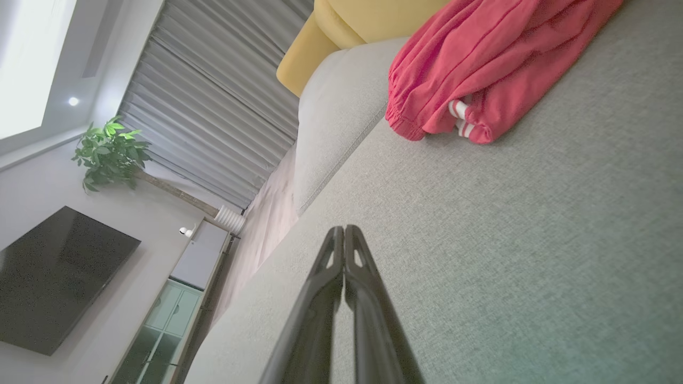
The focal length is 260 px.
(1) What is the distance between the camera and the surface at column 89, row 268 (m)? A rough figure will do.
Solution: around 2.1 meters
(2) What is the distance between the camera and the surface at column 215, row 233 (m)? A rough figure will do.
Solution: around 3.0 meters
(3) What is the distance between the camera and the surface at column 425, row 93 (m)? A rough figure will do.
Solution: around 0.2 meters
(4) What is the distance between the camera and the surface at column 206, row 122 (m)? A rough figure will do.
Solution: around 3.5 meters
